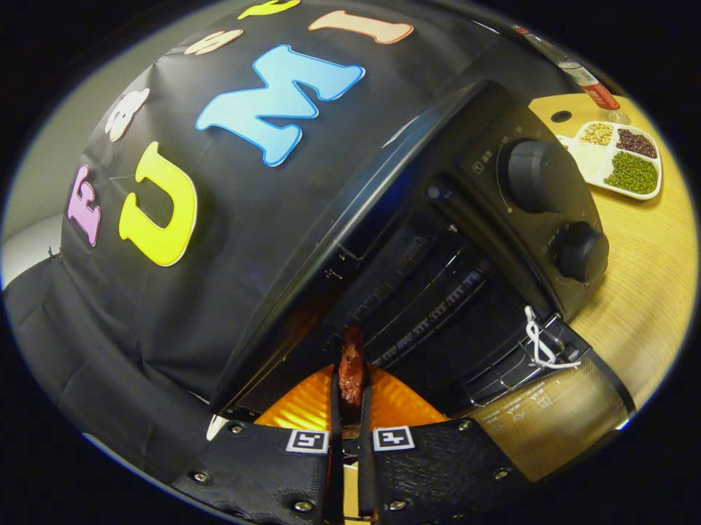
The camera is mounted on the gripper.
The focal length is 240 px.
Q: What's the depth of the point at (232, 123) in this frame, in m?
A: 0.358
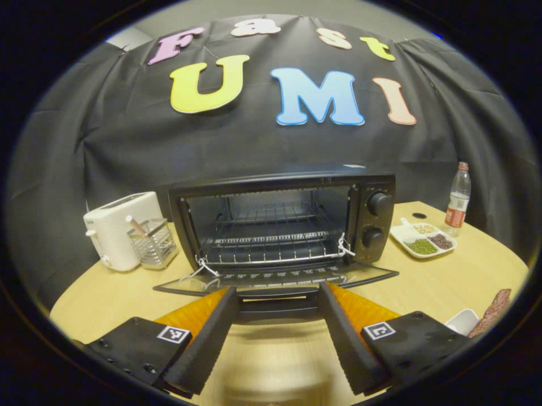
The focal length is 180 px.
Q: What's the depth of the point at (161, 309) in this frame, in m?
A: 0.224
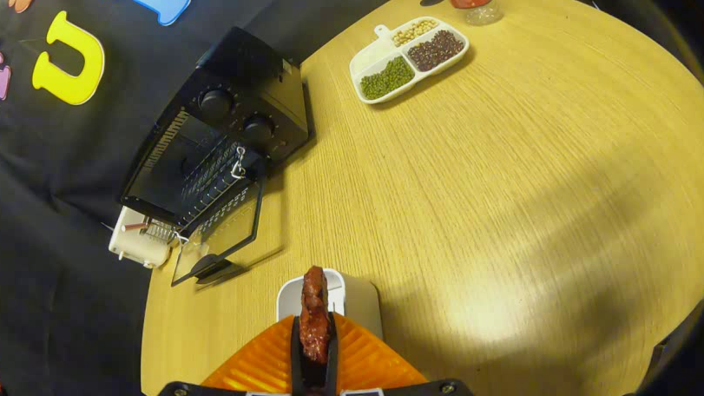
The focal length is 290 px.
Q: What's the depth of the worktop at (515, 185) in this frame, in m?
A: 0.164
